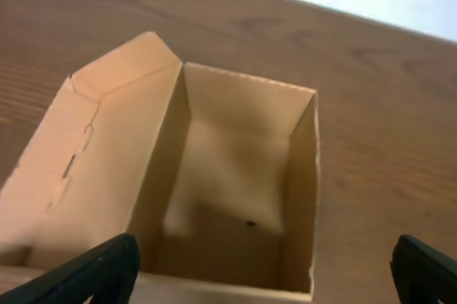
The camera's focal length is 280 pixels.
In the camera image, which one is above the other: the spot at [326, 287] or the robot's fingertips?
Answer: the robot's fingertips
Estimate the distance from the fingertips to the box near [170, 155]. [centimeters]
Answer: 20.7 cm
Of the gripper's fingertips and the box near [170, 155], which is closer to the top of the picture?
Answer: the box near [170, 155]
